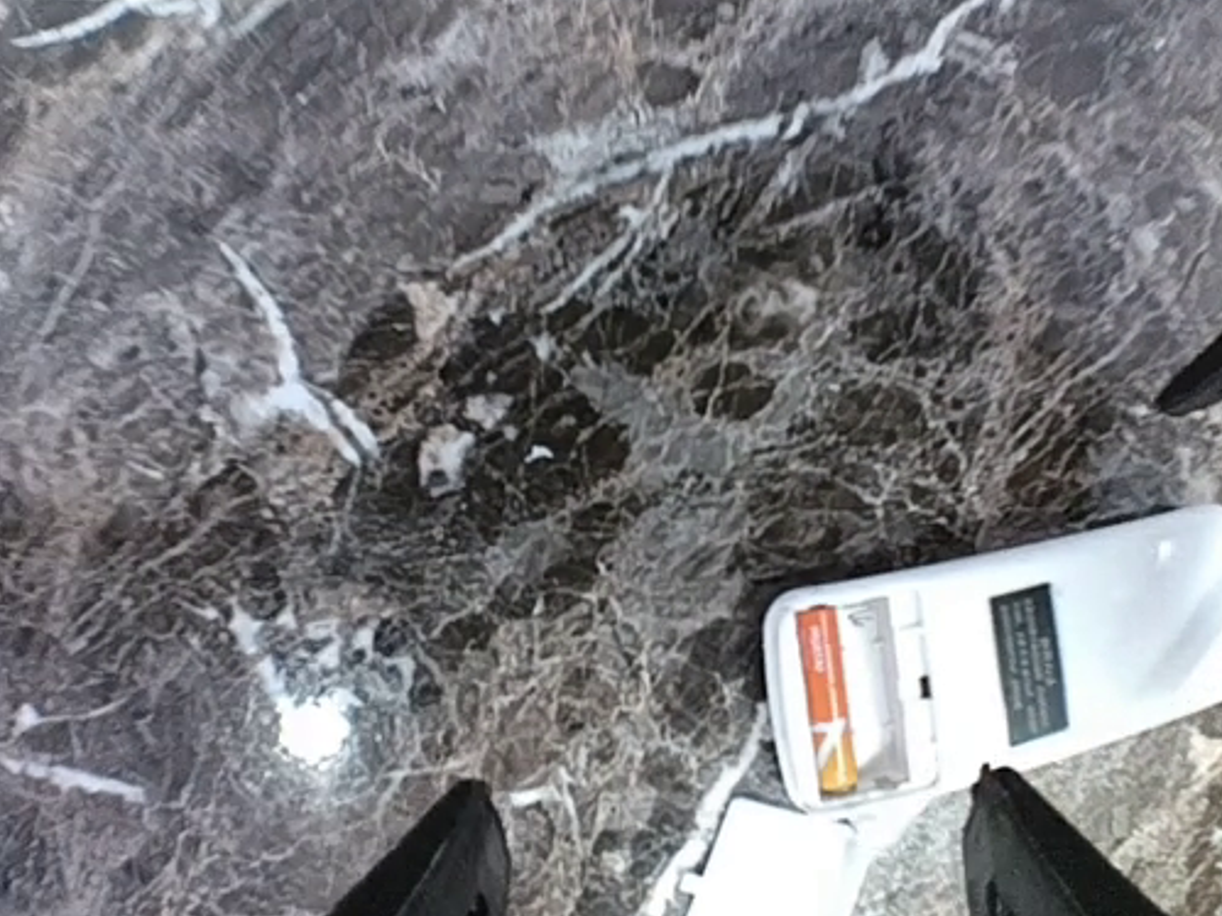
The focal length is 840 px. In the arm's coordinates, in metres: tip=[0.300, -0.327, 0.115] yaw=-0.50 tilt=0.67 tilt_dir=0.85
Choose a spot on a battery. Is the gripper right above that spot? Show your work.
Battery: pixel (819, 625)
Spot straight below the gripper: (667, 702)
Offset right in the picture ≈ 0.032 m
Offset up in the picture ≈ 0.018 m
Picture right, in the arm's axes = (cos(yaw), sin(yaw)) = (cos(-0.50), sin(-0.50)) = (0.878, -0.479)
Picture up, in the arm's axes = (-sin(yaw), cos(yaw)) = (0.479, 0.878)
Move = offset right × picture right + offset up × picture up = 0.032 × (0.878, -0.479) + 0.018 × (0.479, 0.878) = (0.037, 0.000) m
Goal = tip + move = (0.300, -0.327) + (0.037, 0.000) = (0.337, -0.327) m
Distance to move = √(0.037² + 0.000²) = 0.037 m
Lined up (within 0.02 m)? 0.037 ≥ 0.02, so no
